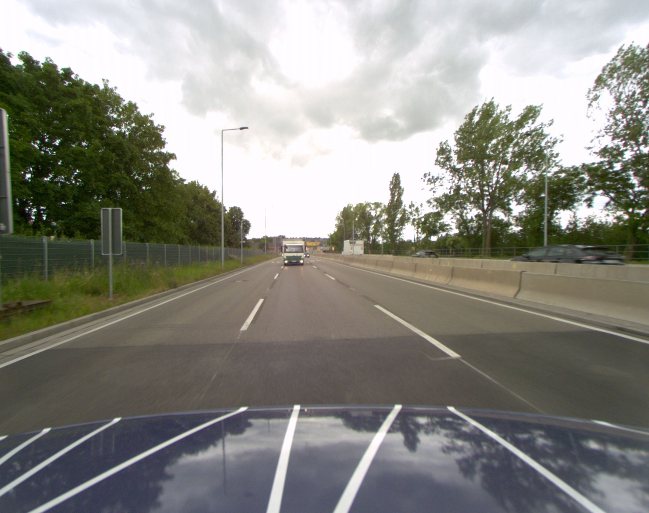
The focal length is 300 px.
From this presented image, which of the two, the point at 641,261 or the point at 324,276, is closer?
the point at 641,261

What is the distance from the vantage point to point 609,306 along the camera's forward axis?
6.41 meters

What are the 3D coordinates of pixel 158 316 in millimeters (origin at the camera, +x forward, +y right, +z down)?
(7734, -4544, 1633)

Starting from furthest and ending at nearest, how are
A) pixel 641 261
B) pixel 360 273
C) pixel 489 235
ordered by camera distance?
pixel 489 235, pixel 360 273, pixel 641 261

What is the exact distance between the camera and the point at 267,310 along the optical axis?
8.42m

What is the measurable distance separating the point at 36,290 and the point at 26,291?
0.21 m

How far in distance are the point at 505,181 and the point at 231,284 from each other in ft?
118

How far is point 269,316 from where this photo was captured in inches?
304

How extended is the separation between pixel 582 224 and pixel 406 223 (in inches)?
1547

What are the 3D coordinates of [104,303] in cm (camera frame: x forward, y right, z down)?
(895, -707, 149)

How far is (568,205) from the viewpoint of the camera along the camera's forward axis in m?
32.8

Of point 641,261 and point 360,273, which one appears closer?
point 641,261

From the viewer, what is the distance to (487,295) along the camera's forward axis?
362 inches

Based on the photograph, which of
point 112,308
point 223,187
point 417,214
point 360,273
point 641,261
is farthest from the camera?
point 417,214

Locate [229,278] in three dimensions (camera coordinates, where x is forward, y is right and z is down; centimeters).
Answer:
(1900, -630, 144)

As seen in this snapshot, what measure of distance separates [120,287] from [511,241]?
44.5m

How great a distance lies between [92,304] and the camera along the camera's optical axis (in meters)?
8.47

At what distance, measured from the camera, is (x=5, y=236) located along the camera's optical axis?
5396mm

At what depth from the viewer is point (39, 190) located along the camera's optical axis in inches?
574

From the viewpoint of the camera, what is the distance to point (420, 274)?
48.8ft

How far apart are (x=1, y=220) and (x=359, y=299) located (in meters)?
8.47

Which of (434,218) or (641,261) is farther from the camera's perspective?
(434,218)

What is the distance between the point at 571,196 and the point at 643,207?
640 cm
